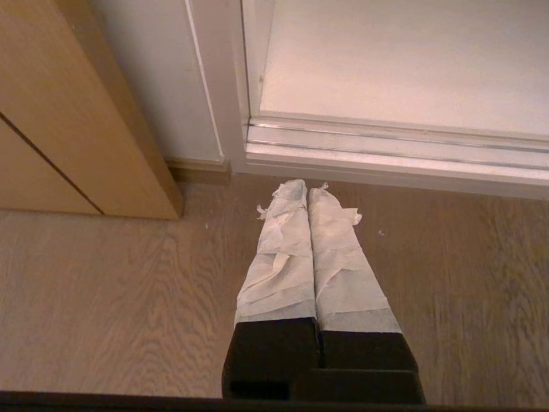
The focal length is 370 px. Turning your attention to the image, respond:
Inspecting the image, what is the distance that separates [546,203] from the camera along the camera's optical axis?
2.606 ft

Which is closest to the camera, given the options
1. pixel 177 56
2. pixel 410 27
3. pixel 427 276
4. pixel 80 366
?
pixel 177 56

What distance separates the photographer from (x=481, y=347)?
67.8 cm

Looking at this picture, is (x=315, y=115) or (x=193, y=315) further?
(x=315, y=115)

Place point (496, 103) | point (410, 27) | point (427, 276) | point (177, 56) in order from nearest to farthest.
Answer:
1. point (177, 56)
2. point (427, 276)
3. point (496, 103)
4. point (410, 27)

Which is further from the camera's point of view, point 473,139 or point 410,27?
point 410,27

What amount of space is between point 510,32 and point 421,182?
17.68 inches

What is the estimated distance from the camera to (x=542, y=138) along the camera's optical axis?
0.773 m

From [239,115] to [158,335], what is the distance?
42.3 cm

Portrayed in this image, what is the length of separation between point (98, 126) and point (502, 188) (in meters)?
0.768

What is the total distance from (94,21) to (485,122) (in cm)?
75.0

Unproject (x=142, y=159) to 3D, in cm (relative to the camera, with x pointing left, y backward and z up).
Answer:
(19.3, -53.9, 6.8)

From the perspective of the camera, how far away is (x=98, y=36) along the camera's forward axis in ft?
1.239

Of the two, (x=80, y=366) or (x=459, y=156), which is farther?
(x=459, y=156)

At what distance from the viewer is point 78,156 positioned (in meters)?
0.541

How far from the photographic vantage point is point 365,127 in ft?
2.554

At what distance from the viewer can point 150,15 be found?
0.445 metres

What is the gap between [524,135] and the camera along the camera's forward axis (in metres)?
0.774

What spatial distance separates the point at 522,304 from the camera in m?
0.710

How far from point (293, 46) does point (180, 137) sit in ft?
1.212

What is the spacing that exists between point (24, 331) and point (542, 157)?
106.5cm

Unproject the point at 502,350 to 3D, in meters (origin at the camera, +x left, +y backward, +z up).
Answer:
(-0.416, -0.676, -0.264)

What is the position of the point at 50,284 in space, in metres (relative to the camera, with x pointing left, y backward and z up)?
(0.435, -0.710, -0.152)
